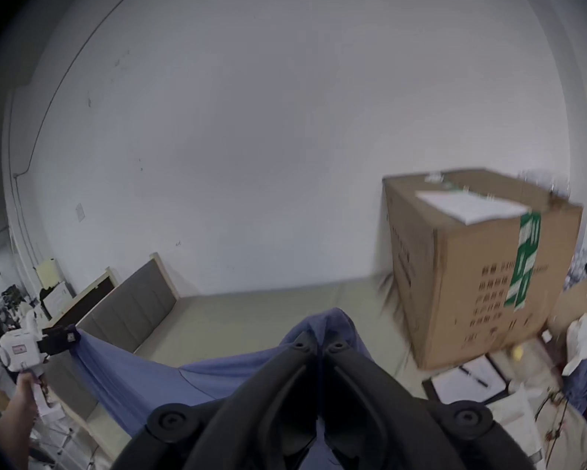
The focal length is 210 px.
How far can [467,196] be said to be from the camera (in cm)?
43.3

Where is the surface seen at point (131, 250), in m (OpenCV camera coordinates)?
(-1.406, 0.112, 1.486)

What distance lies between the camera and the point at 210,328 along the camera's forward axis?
1.015 meters

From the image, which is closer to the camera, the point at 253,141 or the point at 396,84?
the point at 396,84

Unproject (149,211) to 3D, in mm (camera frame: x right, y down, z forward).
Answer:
(-1010, -172, 1268)

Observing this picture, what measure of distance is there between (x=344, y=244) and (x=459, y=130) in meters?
0.803

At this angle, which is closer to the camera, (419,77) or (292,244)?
(419,77)

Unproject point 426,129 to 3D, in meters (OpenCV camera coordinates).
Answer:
(0.570, -0.479, 0.728)

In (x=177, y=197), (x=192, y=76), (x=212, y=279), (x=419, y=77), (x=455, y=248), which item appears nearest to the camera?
(x=455, y=248)

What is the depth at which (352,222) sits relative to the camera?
985mm

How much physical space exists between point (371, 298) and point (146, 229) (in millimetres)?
1562

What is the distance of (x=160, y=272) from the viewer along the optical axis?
4.382 ft

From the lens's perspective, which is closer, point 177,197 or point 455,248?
point 455,248

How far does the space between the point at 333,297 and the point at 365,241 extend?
32.6 centimetres

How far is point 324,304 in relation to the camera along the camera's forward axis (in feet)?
3.179

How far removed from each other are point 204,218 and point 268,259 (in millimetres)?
447

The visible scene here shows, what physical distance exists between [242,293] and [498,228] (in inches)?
50.34

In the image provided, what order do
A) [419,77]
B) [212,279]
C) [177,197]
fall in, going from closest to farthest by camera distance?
[419,77] → [177,197] → [212,279]

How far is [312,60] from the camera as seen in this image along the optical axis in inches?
28.71

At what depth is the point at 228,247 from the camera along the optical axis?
121.2 centimetres

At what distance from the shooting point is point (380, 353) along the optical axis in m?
0.619

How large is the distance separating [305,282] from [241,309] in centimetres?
39.3

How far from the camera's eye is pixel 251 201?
106.6 centimetres
